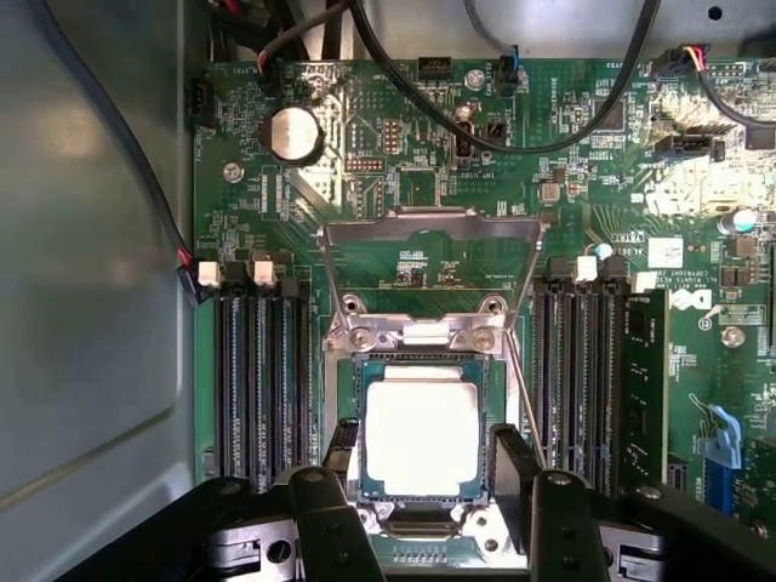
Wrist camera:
If a horizontal line sweeps up the photo from its bottom edge, which would it touch first, the coin battery @ x=294, y=131 or the socket?
The socket
The gripper is over the coin battery @ x=294, y=131 and must go to the cpu. Which way across the image should it move, left or right?
Right
To drag the coin battery @ x=294, y=131 away from the socket, should I pull it rightward in the picture?
No
